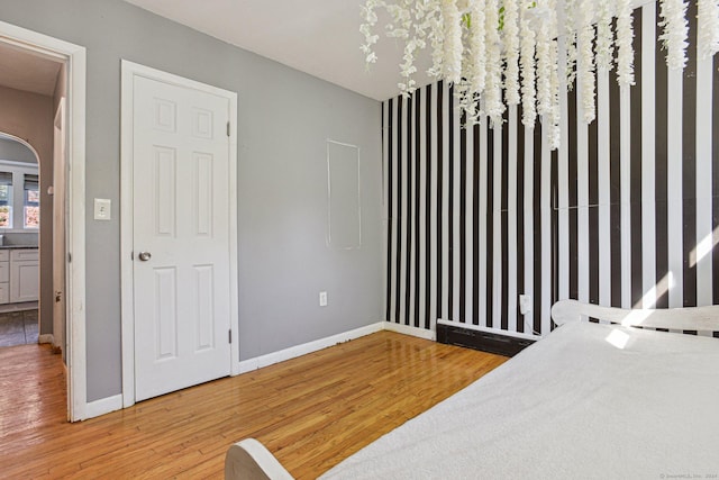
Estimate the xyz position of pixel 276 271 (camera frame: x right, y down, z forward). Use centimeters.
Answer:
(-68, 26, 294)

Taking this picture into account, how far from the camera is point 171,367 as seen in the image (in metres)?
2.33

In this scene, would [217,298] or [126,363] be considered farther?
[217,298]

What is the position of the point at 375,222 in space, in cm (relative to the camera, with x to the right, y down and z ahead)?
(17, -19, 382)

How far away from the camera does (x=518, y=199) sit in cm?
283

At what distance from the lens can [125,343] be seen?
2150 mm

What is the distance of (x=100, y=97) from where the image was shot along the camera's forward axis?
6.82 feet

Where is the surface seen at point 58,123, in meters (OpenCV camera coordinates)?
(-2.48, -0.96, 2.94)

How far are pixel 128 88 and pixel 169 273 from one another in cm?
117

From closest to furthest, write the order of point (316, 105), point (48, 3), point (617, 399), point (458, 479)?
1. point (458, 479)
2. point (617, 399)
3. point (48, 3)
4. point (316, 105)

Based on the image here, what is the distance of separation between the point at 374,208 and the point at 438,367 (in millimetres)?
1756

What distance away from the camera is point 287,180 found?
2996mm

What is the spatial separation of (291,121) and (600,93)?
2288 millimetres

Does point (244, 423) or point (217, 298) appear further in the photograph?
point (217, 298)

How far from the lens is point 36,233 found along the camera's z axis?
18.9 ft

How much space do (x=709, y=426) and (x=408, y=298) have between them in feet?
9.08

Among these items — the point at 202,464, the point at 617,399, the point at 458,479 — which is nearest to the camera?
the point at 458,479

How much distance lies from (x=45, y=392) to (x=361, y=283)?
2.52 metres

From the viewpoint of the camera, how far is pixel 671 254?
2148 millimetres

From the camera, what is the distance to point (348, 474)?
2.25 ft

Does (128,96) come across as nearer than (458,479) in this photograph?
No

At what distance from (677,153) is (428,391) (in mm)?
2091

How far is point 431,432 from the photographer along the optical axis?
2.75 feet
